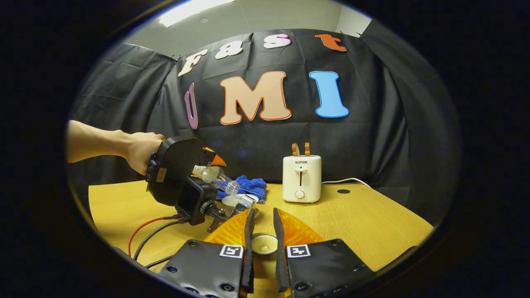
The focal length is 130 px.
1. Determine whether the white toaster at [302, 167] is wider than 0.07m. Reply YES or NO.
YES
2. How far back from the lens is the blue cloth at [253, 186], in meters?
Looks like 0.467m.
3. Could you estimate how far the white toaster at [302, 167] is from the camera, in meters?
That's 0.385m.
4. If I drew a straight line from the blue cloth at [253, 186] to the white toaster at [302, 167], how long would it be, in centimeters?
Looks like 20.1cm.
